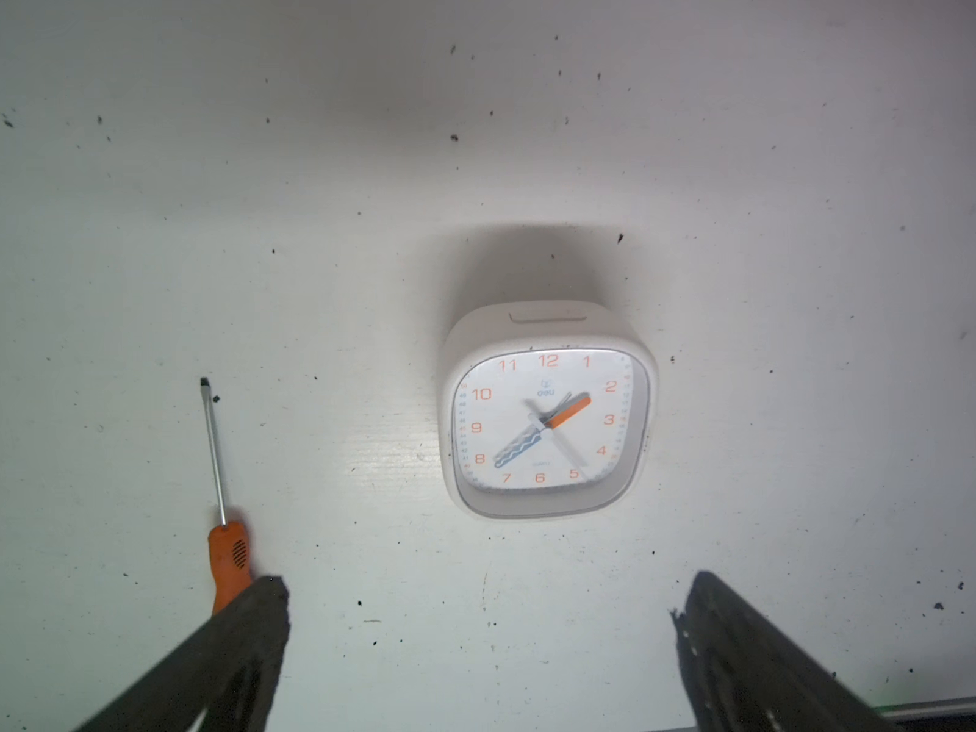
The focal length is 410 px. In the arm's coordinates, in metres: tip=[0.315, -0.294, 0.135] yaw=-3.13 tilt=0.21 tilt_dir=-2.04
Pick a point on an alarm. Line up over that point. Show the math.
Alarm: pixel (549, 369)
Where the gripper would land: (467, 432)
Error right in the picture: about 0.034 m
Error up in the picture: about 0.025 m
Picture right, in the arm's axes = (cos(yaw), sin(yaw)) = (cos(-3.13), sin(-3.13)) = (-1.000, -0.012)
Picture up, in the arm's axes = (-sin(yaw), cos(yaw)) = (0.012, -1.000)
Move = error right * picture right + error up * picture up = 0.034 * (-1.000, -0.012) + 0.025 * (0.012, -1.000) = (-0.034, -0.025) m
Goal = tip + move = (0.315, -0.294) + (-0.034, -0.025) = (0.281, -0.319) m
Distance to move = sqrt((-0.034)^2 + (-0.025)^2) = 0.042 m
Lined up already (within 0.02 m)? 0.042 >= 0.02, so no
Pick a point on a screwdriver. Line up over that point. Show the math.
Screwdriver: pixel (227, 537)
Where the gripper would land: (467, 432)
Error right in the picture: about -0.121 m
Error up in the picture: about -0.064 m
Picture right, in the arm's axes = (cos(yaw), sin(yaw)) = (cos(-3.13), sin(-3.13)) = (-1.000, -0.012)
Picture up, in the arm's axes = (-sin(yaw), cos(yaw)) = (0.012, -1.000)
Move = error right * picture right + error up * picture up = -0.121 * (-1.000, -0.012) + (-0.064) * (0.012, -1.000) = (0.120, 0.065) m
Goal = tip + move = (0.315, -0.294) + (0.120, 0.065) = (0.435, -0.229) m
Distance to move = sqrt(0.120^2 + 0.065^2) = 0.136 m
Lined up already (within 0.02 m)? 0.136 >= 0.02, so no
